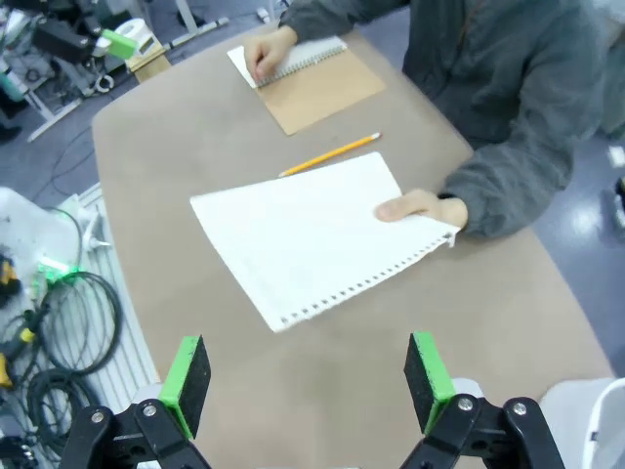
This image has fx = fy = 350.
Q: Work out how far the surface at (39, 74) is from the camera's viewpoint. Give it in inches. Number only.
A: 80
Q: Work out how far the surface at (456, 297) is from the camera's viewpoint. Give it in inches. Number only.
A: 18
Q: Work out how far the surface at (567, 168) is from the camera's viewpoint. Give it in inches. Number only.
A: 17
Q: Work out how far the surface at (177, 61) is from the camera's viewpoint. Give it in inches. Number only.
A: 72
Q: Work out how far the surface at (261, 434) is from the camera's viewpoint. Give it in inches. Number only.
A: 16
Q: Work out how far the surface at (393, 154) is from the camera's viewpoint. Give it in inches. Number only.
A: 21
